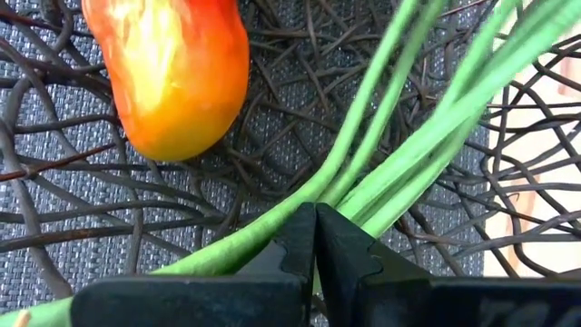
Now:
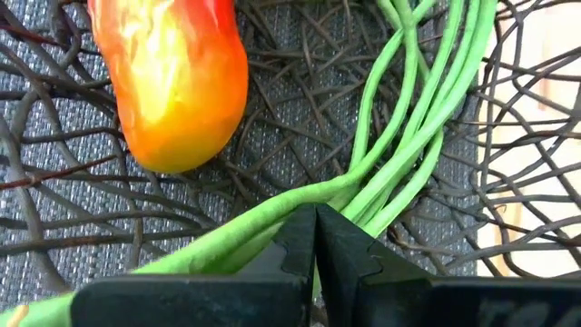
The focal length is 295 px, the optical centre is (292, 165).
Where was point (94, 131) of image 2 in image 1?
[92, 119]
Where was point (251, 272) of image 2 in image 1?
on the gripper
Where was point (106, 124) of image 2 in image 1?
[104, 111]
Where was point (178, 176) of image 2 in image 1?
[179, 164]
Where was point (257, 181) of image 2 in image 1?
[260, 167]
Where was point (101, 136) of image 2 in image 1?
[99, 124]
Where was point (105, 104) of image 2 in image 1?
[103, 90]
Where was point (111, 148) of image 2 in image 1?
[110, 136]
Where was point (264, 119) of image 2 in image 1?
[268, 103]
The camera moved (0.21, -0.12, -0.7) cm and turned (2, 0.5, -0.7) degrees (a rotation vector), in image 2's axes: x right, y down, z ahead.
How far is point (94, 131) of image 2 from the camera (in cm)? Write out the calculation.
In image 1: (92, 119)
Lens distortion: small
With the camera's turn undone = (92, 119) rotated by (-2, -0.5, 0.7) degrees = (90, 127)
Shift in x = 90 - 94 = -4 px, too small to triangulate
Depth by eye ≈ 15.3 cm
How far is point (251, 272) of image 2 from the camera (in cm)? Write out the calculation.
In image 1: it moves with the camera, so can't triangulate
Depth by eye ≈ 5.9 cm
